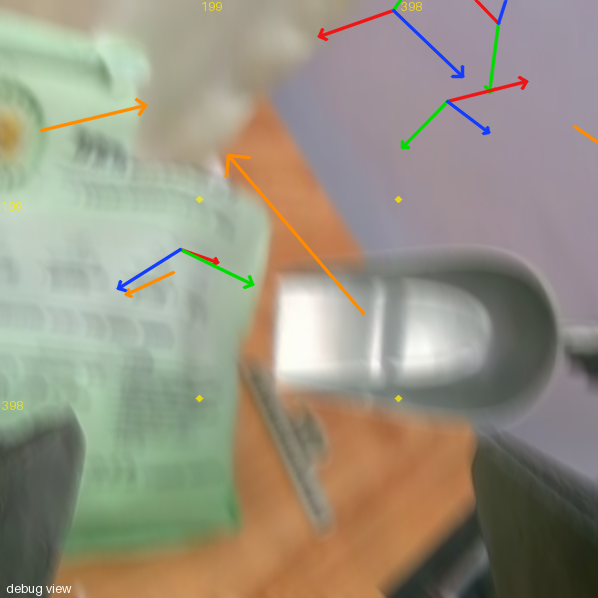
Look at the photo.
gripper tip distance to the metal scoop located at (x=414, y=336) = 19.5 cm.
